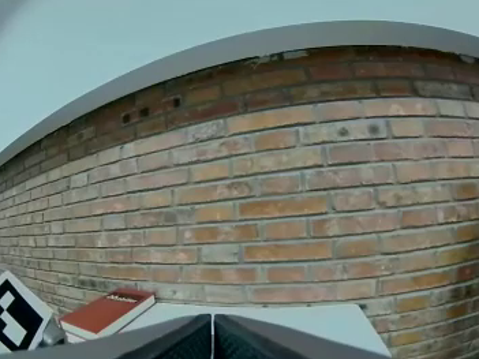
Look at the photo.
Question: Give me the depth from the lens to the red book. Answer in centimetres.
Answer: 46.8 cm.

